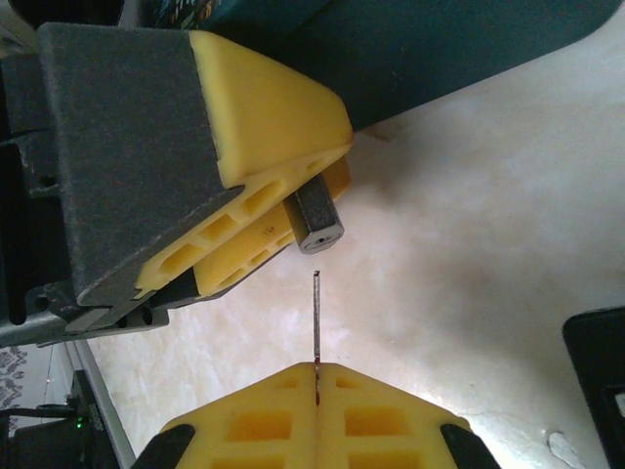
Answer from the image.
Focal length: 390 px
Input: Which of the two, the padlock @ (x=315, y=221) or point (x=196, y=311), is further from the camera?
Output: point (x=196, y=311)
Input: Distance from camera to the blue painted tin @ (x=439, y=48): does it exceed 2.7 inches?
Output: yep
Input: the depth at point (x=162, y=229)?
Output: 7.4 centimetres
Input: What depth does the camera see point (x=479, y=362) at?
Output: 10.9 centimetres
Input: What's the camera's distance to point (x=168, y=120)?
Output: 7.6 centimetres
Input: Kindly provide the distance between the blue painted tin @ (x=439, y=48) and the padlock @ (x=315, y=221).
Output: 5.5 centimetres
